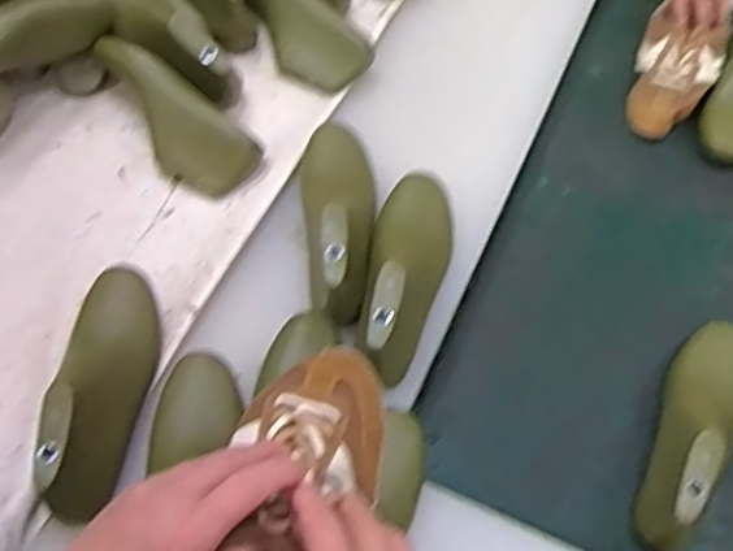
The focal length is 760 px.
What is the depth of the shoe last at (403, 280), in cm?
75.3
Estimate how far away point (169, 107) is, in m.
0.846
